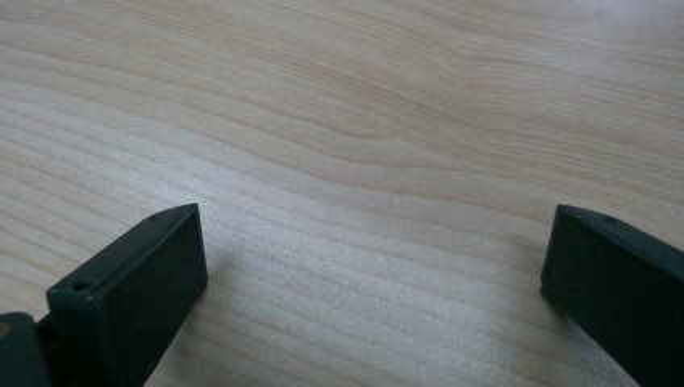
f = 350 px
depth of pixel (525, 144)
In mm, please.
The depth is 114 mm.
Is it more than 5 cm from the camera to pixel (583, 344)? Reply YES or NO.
YES
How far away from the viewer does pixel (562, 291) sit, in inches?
3.0 in or so.
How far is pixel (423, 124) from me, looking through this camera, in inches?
About 4.6 in.
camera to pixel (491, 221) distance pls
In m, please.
The depth is 0.102 m.
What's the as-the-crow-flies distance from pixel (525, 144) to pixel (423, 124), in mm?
I get 33 mm.
